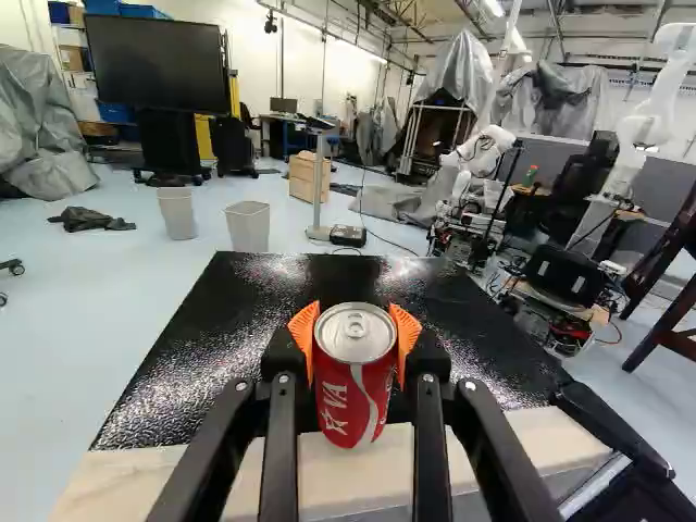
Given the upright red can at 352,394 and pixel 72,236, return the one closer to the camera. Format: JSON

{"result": "upright red can at 352,394"}

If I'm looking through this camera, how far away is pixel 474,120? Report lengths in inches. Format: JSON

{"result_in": 173.7}

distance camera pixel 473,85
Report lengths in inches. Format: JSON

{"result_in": 168.3}

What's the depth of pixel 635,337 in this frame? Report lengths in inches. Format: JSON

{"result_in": 69.5}

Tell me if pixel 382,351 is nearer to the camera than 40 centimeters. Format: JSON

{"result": true}

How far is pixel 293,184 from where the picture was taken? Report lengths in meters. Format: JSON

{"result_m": 3.683}

